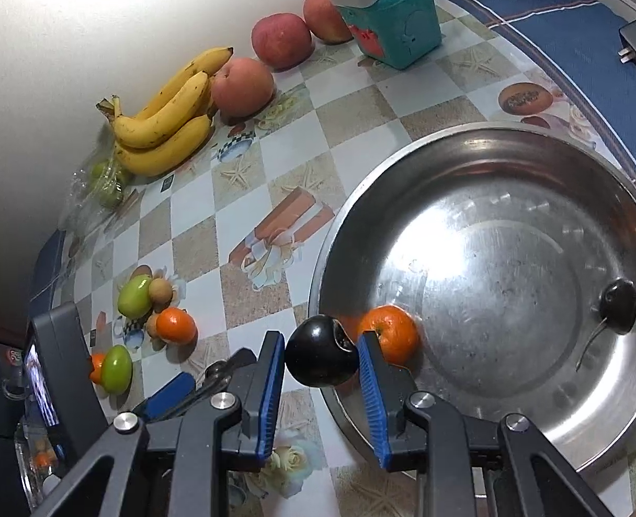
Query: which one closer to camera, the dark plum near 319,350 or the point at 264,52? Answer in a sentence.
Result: That's the dark plum near 319,350.
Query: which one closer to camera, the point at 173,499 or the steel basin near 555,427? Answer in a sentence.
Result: That's the point at 173,499.
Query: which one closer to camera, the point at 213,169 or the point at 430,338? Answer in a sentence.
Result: That's the point at 430,338.
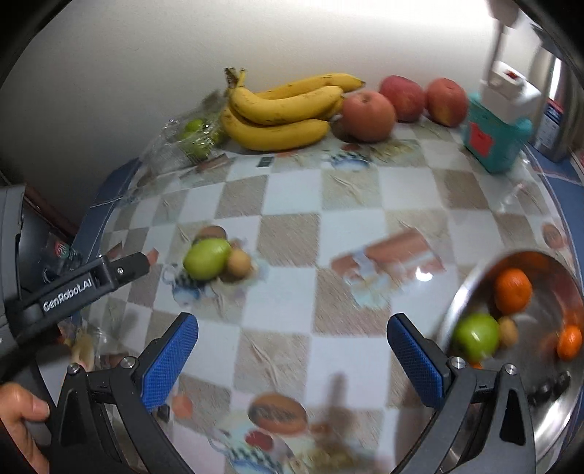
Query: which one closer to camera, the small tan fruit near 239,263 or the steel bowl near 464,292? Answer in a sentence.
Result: That's the steel bowl.
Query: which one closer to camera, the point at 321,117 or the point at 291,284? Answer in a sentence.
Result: That's the point at 291,284.
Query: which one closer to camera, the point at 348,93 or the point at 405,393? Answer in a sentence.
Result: That's the point at 405,393.
